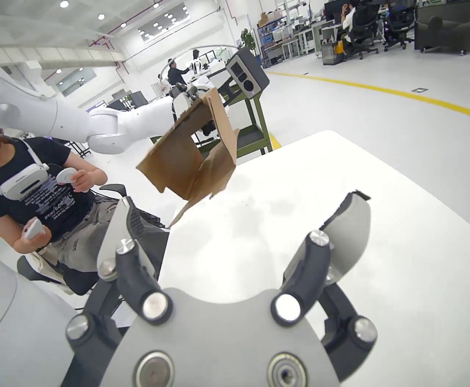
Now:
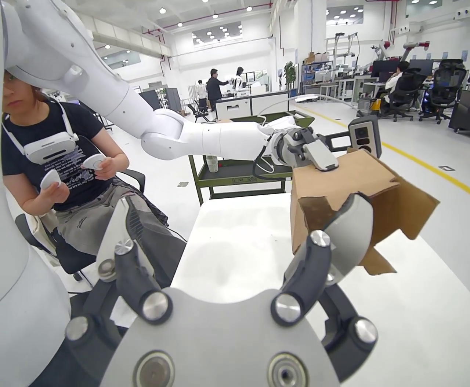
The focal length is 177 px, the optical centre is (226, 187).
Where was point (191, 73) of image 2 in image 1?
[151, 71]
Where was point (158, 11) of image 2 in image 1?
[97, 19]
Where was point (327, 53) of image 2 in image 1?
[278, 9]
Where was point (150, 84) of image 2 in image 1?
[113, 95]
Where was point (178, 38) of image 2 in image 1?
[126, 39]
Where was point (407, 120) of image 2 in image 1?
[373, 54]
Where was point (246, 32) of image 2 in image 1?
[193, 12]
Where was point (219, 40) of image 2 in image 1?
[168, 28]
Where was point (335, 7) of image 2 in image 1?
out of view
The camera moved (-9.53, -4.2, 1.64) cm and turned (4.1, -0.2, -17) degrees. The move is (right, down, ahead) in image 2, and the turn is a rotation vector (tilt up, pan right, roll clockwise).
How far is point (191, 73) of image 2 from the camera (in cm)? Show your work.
Match in image 1: (151, 71)
Lens distortion: small
Corrected for the turn = (151, 71) rotated by (-4.1, 0.2, 17) degrees = (189, 73)
Disparity in x = 189 - 191 = -2 px, too small to triangulate
Depth by eye ≈ 551.6 cm
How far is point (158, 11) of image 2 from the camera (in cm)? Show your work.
Match in image 1: (97, 19)
Lens distortion: too large to triangulate
Depth by eye ≈ 476.2 cm
